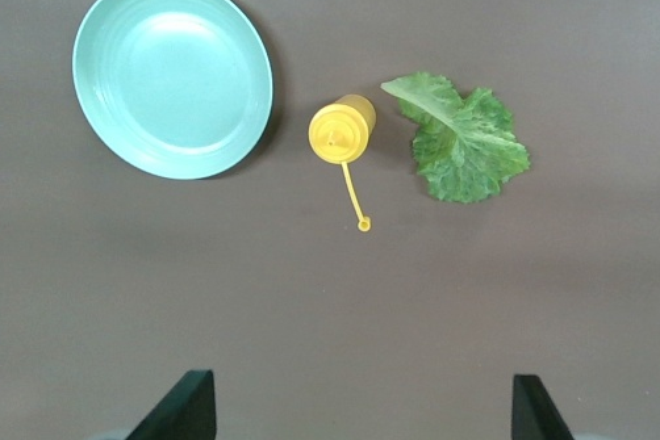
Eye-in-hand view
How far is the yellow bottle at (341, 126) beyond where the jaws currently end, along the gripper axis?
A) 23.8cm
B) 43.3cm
A
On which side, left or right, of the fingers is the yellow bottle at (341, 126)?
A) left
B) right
A
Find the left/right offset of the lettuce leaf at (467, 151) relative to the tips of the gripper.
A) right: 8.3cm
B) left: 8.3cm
A
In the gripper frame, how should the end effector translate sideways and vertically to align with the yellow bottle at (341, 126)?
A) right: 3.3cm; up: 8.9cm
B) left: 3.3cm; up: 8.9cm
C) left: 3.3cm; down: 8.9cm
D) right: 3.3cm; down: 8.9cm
B
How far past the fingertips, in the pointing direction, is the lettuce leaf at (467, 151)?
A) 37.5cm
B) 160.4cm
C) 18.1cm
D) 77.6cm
A
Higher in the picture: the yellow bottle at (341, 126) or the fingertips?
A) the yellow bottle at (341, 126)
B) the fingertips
A
